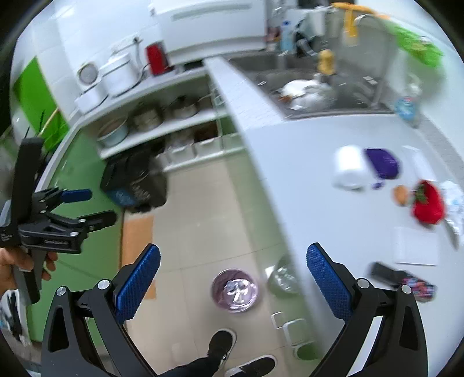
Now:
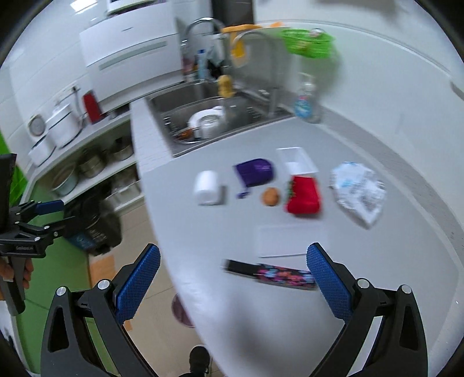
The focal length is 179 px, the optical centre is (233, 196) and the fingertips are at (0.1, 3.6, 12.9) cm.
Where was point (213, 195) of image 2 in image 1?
[359, 178]
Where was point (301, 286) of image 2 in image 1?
[423, 298]
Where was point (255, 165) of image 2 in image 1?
[383, 156]
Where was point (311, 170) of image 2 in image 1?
[432, 178]
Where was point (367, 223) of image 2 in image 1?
[459, 245]
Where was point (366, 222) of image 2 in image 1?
[459, 244]
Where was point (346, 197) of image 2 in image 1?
[453, 216]
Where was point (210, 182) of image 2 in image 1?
[357, 162]
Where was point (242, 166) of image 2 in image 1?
[373, 153]
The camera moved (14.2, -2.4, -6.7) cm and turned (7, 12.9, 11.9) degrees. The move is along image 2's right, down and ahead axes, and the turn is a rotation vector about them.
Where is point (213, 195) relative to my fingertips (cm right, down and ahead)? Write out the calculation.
Same point in image 1: (359, 178)
Lens distortion: too large to triangulate
Estimated depth ≈ 28.6 cm
Right of the camera = (x - centre x) * depth / focal length = (213 - 233) * 28.6 / 179 = -3.2 cm
Down from the camera = (y - centre y) * depth / focal length = (195 - 196) * 28.6 / 179 = -0.2 cm
Offset = (right, down, depth) - fingertips = (-3.2, -0.2, 28.6) - (0.1, 3.6, 12.9) = (-3.3, -3.8, 15.7) cm
Between the fingers? no
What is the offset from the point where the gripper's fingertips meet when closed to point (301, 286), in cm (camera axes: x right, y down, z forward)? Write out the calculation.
Same point in image 1: (423, 298)
Lens distortion: too large to triangulate
Estimated depth ≈ 19.1 cm
Right of the camera ≈ 8.4 cm
Down from the camera ≈ 11.1 cm
Offset = (right, down, depth) - fingertips = (8.4, 11.1, 19.1) - (0.1, 3.6, 12.9) = (8.3, 7.5, 6.2) cm
Between the fingers? no
